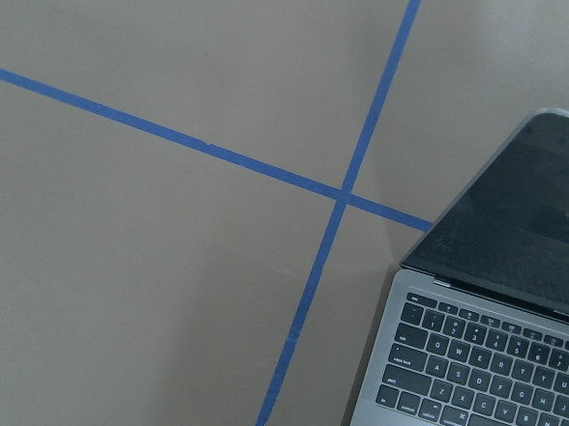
> Find the depth of the spot at pixel (450, 5).
Options: 413 mm | 587 mm
413 mm
> Say how far the spot at pixel (450, 5) is from the spot at pixel (91, 114).
Options: 345 mm | 216 mm
345 mm
> Guess how far the spot at pixel (122, 131) is from the lens.
Options: 415 mm | 2696 mm | 775 mm | 1445 mm
415 mm
